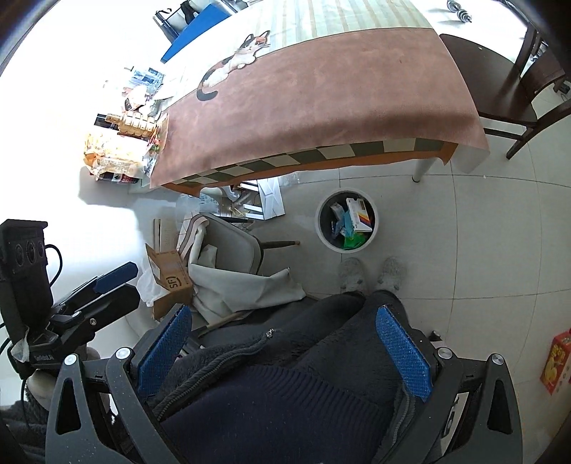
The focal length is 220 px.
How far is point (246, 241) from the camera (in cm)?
85.1
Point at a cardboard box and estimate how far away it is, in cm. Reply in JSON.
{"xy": [167, 266], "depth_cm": 79.0}
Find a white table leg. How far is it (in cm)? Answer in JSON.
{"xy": [423, 165], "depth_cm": 70.1}
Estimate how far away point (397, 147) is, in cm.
45.0
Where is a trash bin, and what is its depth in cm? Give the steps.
Location: (324, 215)
Edges: (328, 195), (365, 246)
Size in pixels = sqrt((365 - 328)^2 + (246 - 195)^2) = 63 px
Real size ≈ 25.1 cm
Depth = focal length * real size / size in pixels = 220 * 25.1 / 63 = 87.7 cm
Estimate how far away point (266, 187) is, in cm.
125.3
